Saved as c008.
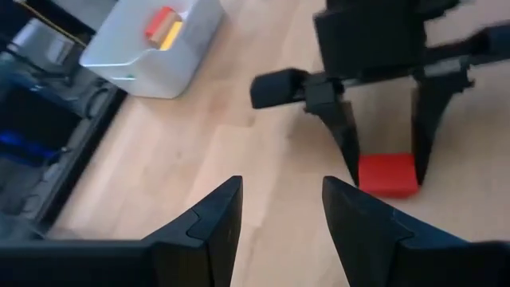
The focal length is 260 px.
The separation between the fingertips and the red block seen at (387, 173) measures 11.8 centimeters.
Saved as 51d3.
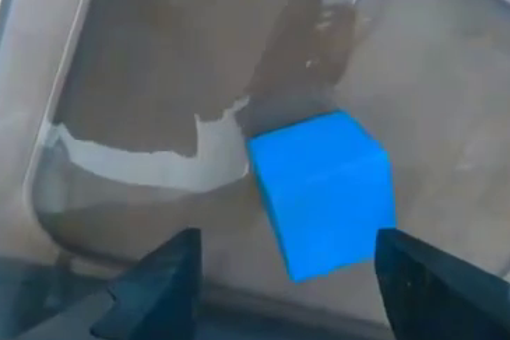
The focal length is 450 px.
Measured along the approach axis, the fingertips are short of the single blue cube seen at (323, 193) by 0.6 centimeters.
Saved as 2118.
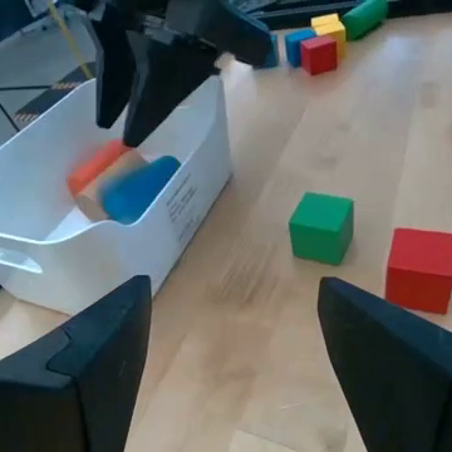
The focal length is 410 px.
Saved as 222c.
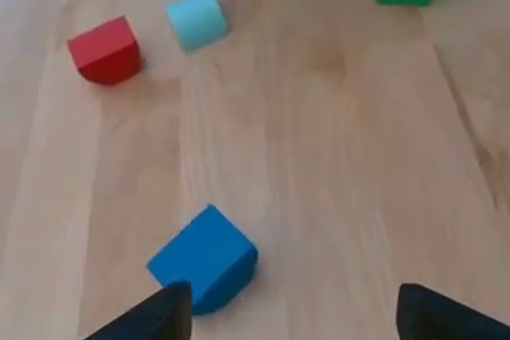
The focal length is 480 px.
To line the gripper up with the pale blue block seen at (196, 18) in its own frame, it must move 7.6 centimeters up.
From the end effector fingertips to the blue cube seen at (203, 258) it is 8.9 centimeters.
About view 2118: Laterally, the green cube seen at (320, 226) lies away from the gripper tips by 5.9 centimeters to the right.
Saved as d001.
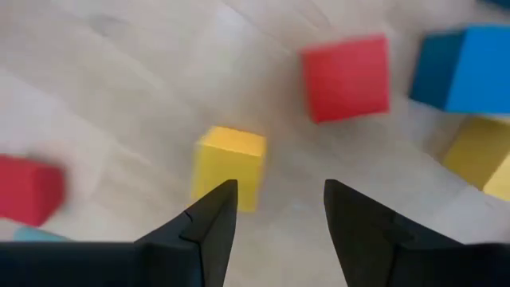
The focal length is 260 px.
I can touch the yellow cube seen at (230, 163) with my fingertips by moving 2.2 centimeters to the left, 0.8 centimeters up and 0.9 centimeters forward.
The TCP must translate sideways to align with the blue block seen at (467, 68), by 6.7 centimeters to the right.
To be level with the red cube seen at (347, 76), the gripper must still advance 0.7 centimeters.
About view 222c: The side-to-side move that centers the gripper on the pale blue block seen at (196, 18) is 4.5 centimeters to the left.
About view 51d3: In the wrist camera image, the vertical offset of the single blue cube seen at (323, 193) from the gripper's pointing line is 1.2 centimeters up.
